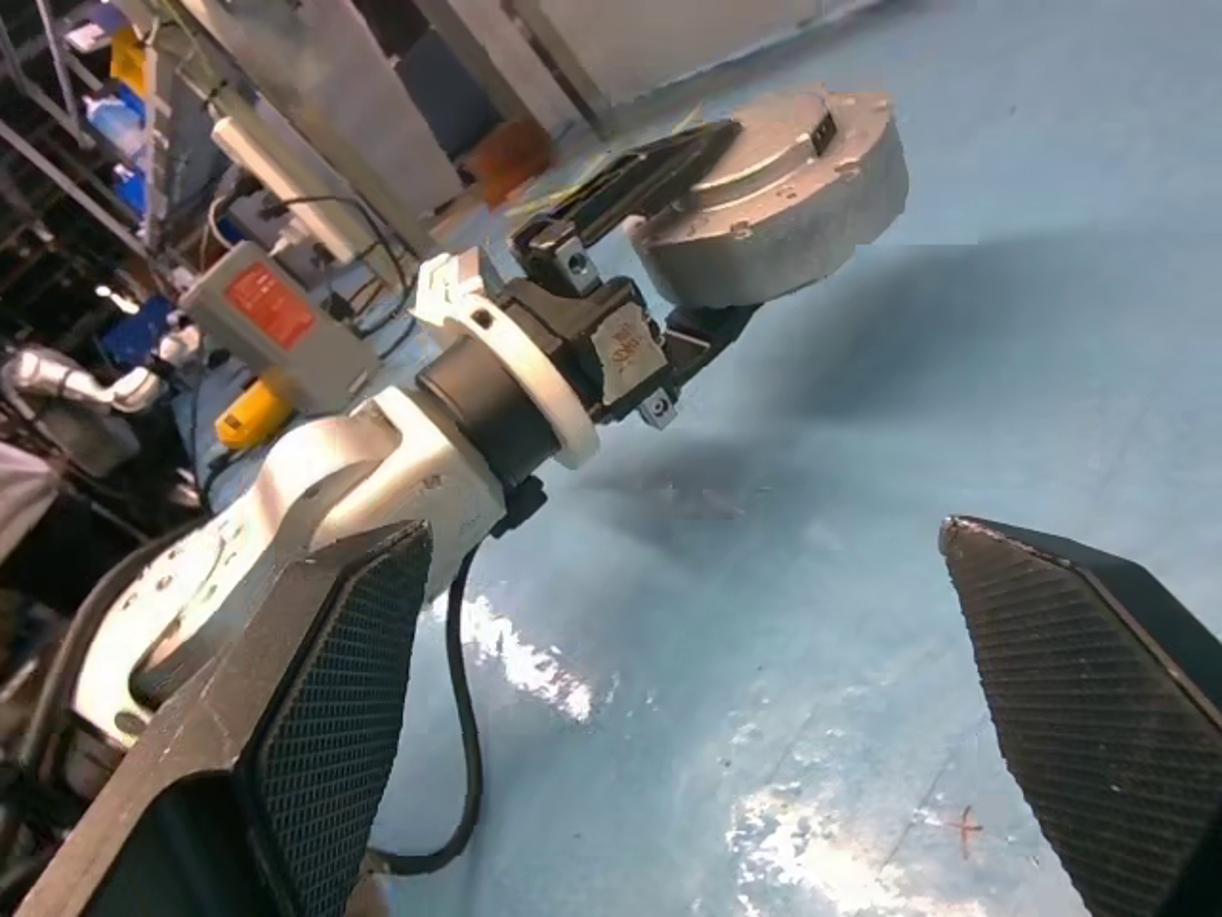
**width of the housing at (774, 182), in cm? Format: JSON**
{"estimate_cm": 5.4}

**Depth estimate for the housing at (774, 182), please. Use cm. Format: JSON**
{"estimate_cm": 22.2}

